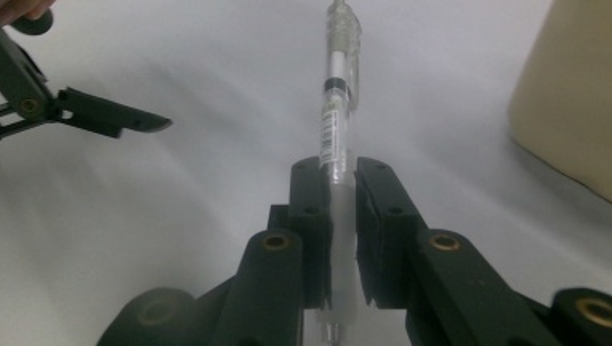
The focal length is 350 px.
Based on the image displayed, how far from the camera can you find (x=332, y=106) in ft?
0.339

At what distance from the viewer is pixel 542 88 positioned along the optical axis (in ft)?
0.446

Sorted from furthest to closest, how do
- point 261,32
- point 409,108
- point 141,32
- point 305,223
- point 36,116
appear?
point 141,32
point 261,32
point 409,108
point 36,116
point 305,223

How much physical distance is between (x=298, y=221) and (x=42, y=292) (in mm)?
174

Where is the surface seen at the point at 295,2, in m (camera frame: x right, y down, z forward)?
(-0.008, -0.134, 0.270)

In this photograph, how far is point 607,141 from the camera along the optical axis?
12.7 centimetres

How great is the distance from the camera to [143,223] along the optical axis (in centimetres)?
18.7

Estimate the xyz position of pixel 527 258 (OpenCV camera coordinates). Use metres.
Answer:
(0.093, 0.036, 0.145)

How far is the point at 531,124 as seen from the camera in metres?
0.151

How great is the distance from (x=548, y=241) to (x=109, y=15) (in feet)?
1.210

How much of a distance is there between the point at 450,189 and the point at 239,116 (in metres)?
0.129

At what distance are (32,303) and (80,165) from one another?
0.268ft

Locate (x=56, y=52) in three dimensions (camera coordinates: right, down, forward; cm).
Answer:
(-21.5, -10.5, 29.7)

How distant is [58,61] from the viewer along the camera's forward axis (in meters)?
0.288

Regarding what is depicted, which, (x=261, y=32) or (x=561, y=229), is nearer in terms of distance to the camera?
(x=561, y=229)

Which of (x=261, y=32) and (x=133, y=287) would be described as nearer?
(x=133, y=287)

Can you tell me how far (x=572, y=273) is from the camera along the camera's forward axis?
13.9 cm

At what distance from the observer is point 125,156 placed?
215mm

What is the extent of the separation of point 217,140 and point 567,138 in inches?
6.85

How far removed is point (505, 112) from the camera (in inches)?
7.20

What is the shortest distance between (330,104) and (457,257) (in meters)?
0.058

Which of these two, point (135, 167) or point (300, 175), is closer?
point (300, 175)

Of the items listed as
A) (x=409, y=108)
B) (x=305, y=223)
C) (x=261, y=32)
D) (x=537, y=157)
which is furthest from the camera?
(x=261, y=32)
